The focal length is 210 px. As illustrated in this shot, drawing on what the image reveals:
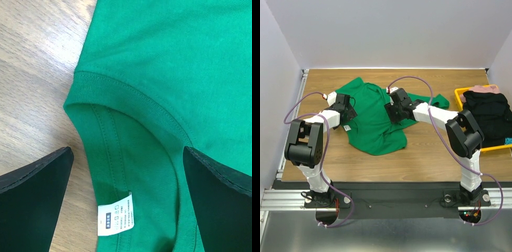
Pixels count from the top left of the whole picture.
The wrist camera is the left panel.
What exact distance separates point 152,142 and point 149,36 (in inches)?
3.06

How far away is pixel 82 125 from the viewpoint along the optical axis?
0.153 metres

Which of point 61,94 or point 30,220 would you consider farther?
point 61,94

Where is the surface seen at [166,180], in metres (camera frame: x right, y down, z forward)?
(0.033, 0.045, 0.168)

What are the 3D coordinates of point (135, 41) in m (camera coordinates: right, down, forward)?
(0.007, -0.059, 0.145)

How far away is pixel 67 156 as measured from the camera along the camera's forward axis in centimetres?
14.5

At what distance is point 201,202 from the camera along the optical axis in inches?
4.40

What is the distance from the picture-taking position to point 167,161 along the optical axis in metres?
0.165

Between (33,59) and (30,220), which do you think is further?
(33,59)

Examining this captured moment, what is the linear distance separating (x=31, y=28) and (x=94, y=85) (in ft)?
0.178

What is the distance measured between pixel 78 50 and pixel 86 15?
0.023 m

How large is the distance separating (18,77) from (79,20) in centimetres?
5.6

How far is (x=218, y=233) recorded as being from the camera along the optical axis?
0.089m

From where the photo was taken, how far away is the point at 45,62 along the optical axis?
14.2 cm

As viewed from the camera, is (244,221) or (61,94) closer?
(244,221)

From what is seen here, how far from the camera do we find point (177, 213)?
175 millimetres

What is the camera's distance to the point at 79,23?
13.9 cm
